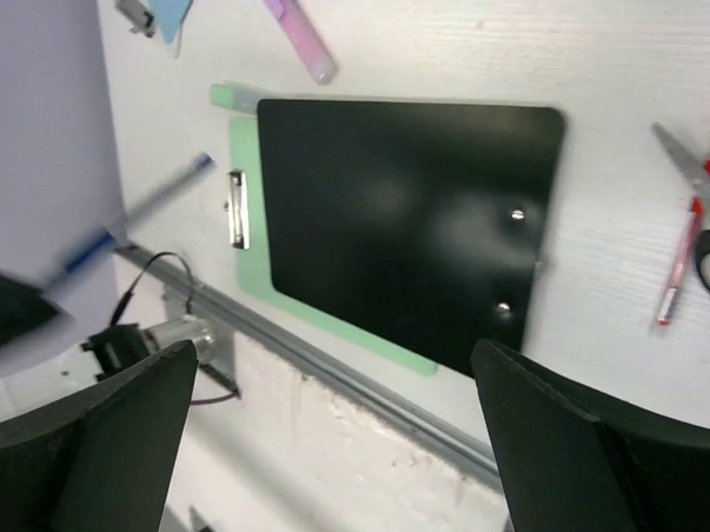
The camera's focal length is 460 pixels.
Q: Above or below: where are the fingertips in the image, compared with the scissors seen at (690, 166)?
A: The fingertips appear below the scissors seen at (690, 166) in the image.
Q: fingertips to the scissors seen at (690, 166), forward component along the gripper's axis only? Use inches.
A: Close to 5.3 in.
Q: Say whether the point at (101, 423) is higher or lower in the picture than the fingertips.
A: In the picture, the point at (101, 423) appears lower than the fingertips.
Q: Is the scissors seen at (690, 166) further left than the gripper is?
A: No
